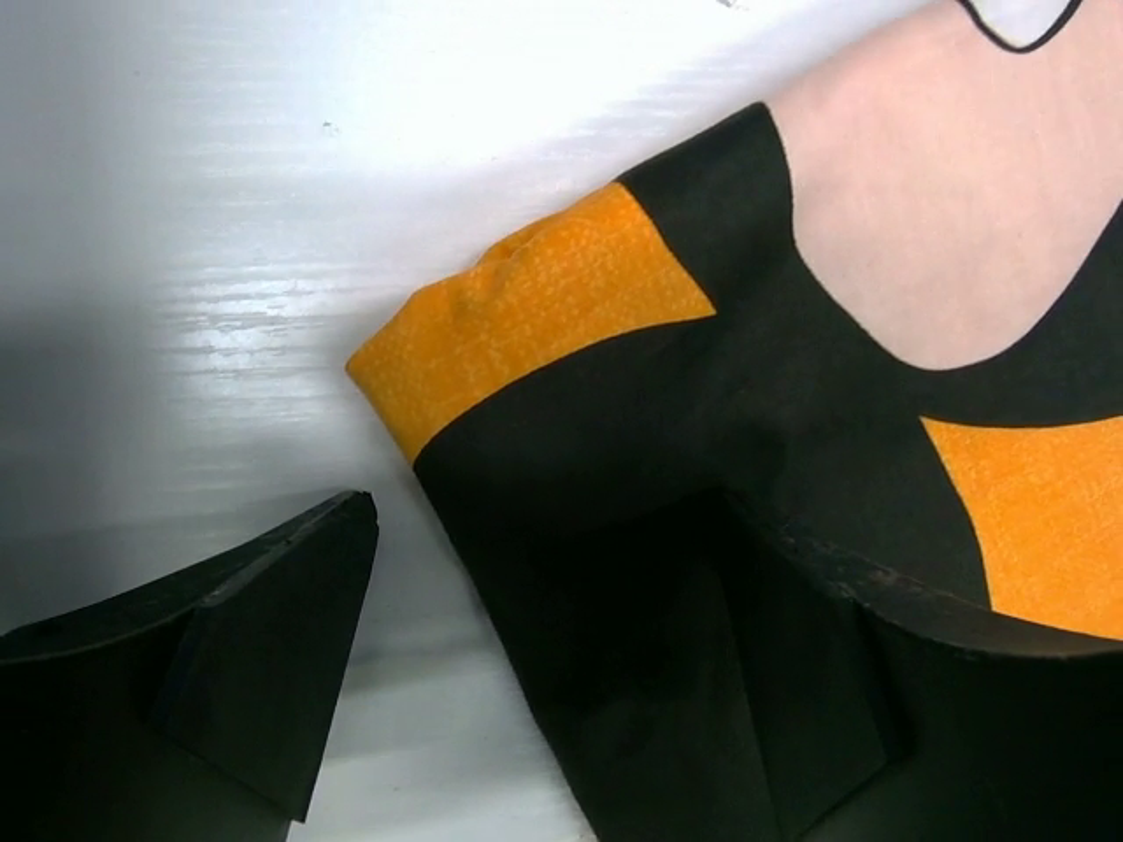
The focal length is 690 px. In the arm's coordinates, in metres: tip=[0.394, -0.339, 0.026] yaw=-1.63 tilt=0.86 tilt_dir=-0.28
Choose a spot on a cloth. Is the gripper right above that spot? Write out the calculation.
Cloth: pixel (562, 299)
Where the gripper would land: (539, 505)
Gap right in the image ≈ 0.004 m
Gap up in the image ≈ 0.044 m
Image right, in the arm's axes = (cos(yaw), sin(yaw)) = (cos(-1.63), sin(-1.63)) = (-0.059, -0.998)
Image up, in the arm's axes = (-sin(yaw), cos(yaw)) = (0.998, -0.059)
Move = gap right · image right + gap up · image up = 0.004 · (-0.059, -0.998) + 0.044 · (0.998, -0.059) = (0.044, -0.007) m
New position = tip + move = (0.394, -0.339) + (0.044, -0.007) = (0.438, -0.346) m
Distance to move = √(0.044² + (-0.007)²) = 0.045 m
Lined up (within 0.02 m)? 0.045 ≥ 0.02, so no
